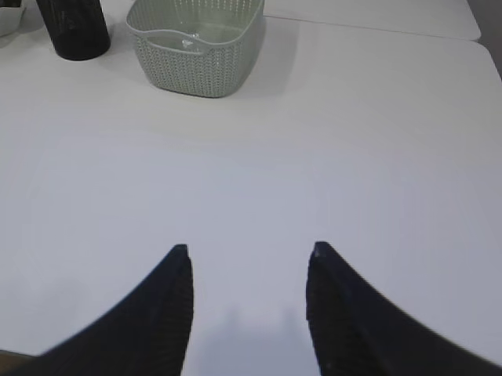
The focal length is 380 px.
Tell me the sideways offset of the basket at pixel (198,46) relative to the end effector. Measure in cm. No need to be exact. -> Should be 5 cm to the left.
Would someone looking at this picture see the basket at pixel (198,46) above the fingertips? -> Yes.
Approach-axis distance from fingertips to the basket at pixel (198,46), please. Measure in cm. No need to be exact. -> 37 cm or so.
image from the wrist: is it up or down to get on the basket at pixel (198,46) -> Up, in the camera frame.
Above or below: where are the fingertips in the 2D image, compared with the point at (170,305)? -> The fingertips appear above the point at (170,305) in the 2D image.
